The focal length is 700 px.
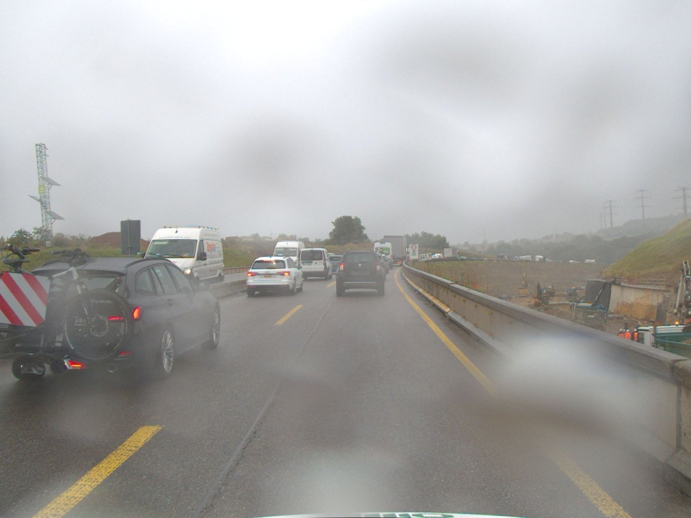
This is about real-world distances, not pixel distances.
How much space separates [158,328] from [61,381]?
3.59 feet

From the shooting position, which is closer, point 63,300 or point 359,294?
point 63,300

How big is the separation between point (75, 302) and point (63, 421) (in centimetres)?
109

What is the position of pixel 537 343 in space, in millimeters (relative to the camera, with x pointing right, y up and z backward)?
(2374, -999, -8582)

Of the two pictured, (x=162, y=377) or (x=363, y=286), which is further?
(x=363, y=286)

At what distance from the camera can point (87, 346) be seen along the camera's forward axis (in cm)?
695

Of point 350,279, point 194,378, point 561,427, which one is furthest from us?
point 350,279

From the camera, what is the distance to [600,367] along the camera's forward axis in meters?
6.46

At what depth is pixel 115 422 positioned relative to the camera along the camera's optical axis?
6811 millimetres

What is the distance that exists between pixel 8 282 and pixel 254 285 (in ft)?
60.7

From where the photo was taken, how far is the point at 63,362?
6772mm

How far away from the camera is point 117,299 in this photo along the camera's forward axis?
7123 millimetres

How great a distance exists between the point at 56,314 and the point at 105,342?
52 cm

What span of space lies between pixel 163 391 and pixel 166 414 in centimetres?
90

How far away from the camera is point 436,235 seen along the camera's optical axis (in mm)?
30910

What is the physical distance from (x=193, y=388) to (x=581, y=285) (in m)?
4.24

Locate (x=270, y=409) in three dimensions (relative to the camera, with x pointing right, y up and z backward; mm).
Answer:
(-761, -1448, -7088)

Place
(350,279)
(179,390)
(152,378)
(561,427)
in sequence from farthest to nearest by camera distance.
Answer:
(350,279) → (179,390) → (152,378) → (561,427)

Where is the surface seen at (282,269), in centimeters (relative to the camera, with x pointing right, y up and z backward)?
(-228, -35, -2533)

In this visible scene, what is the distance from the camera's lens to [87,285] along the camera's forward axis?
6973 millimetres

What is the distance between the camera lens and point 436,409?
696cm

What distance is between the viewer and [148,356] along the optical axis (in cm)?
738

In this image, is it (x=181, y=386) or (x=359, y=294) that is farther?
(x=359, y=294)
